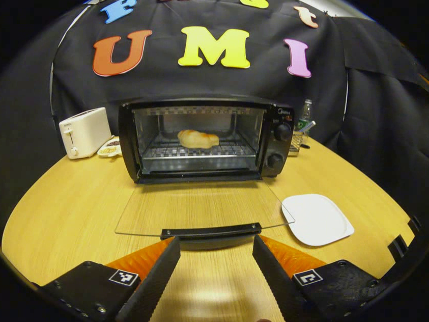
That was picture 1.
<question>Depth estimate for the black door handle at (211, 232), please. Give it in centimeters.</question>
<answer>About 17.9cm</answer>
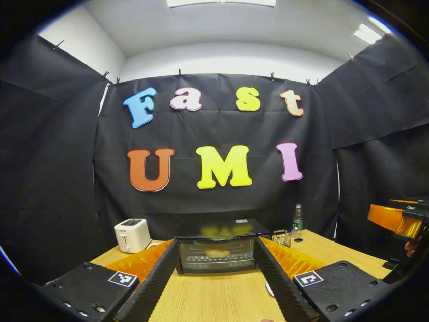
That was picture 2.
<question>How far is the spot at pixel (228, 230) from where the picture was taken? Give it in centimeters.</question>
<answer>About 48.9cm</answer>
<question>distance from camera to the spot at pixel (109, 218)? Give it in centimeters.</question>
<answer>About 79.9cm</answer>
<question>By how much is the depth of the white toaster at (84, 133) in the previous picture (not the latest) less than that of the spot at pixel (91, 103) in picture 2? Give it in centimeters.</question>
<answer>40.0cm</answer>
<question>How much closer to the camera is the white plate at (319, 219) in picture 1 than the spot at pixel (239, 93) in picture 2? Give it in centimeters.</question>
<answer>87.0cm</answer>
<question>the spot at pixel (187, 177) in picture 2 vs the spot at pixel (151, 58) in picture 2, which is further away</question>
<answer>The spot at pixel (151, 58) in picture 2</answer>
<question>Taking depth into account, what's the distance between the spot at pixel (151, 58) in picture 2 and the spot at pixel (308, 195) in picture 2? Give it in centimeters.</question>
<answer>About 191.7cm</answer>
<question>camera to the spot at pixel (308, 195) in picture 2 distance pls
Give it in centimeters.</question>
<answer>About 90.4cm</answer>
